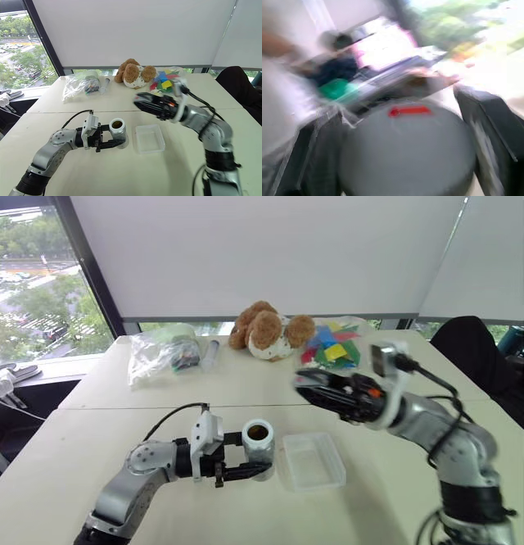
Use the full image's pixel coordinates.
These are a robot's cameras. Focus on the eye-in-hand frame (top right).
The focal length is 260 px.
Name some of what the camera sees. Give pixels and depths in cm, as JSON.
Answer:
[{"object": "round grey lid", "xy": [405, 163], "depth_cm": 8.0}]

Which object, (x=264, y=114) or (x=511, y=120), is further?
(x=264, y=114)

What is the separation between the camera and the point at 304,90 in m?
1.01

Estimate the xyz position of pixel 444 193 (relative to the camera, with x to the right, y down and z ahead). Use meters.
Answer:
(0.014, 0.026, 0.072)

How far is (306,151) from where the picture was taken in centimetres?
7.3

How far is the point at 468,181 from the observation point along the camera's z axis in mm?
77

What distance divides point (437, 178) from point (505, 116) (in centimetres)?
2.6

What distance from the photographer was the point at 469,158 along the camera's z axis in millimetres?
80

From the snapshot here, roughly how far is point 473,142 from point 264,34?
3.300 ft

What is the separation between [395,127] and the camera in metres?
0.09

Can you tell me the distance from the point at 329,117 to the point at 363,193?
0.03 metres

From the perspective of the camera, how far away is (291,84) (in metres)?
0.98

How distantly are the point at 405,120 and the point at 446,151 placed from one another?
1.9 cm

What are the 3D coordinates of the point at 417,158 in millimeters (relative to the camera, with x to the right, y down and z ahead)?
(7, 18, 81)

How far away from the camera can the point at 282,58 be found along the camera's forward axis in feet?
3.13

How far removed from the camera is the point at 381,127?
9.4cm
